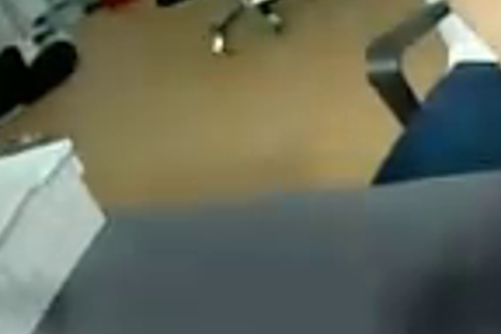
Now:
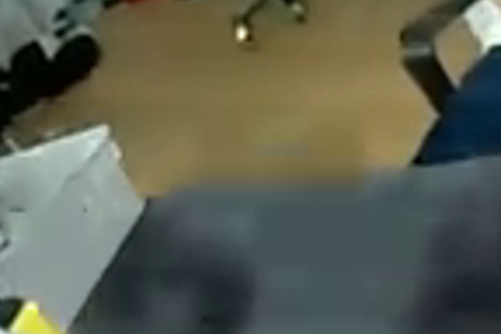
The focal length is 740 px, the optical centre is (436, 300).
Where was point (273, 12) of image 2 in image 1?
[250, 21]
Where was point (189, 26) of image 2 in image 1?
[167, 34]
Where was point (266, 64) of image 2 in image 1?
[242, 74]
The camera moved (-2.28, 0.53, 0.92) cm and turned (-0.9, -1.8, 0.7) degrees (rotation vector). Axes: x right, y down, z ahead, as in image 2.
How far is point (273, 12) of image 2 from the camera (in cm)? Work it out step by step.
Match in image 1: (250, 21)
Lens distortion: too large to triangulate
Estimated depth ≈ 302.2 cm
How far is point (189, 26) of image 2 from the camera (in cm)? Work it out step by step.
Match in image 1: (167, 34)
Lens distortion: too large to triangulate
Estimated depth ≈ 344.7 cm
